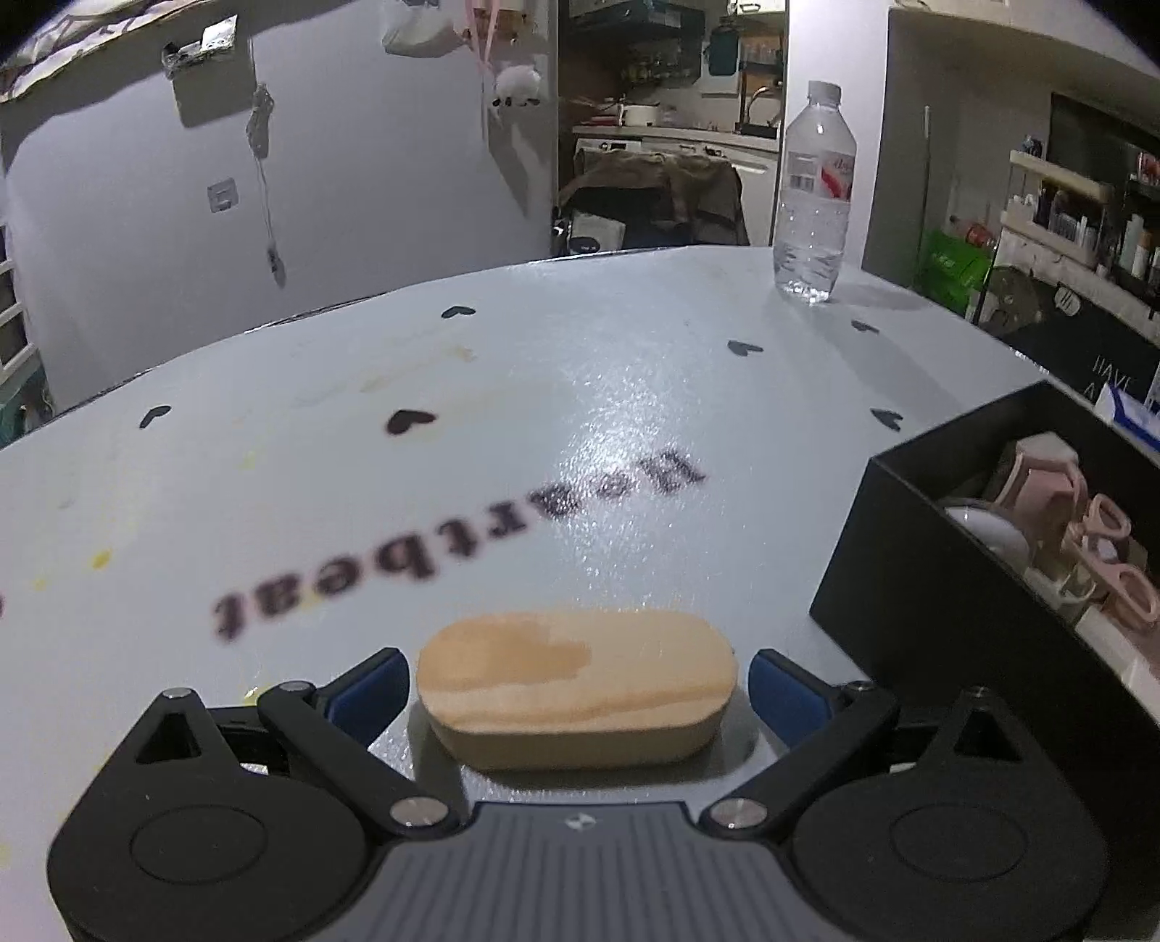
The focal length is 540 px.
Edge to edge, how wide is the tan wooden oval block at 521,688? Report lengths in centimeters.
4.2 cm
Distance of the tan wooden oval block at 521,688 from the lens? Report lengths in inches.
5.1 in
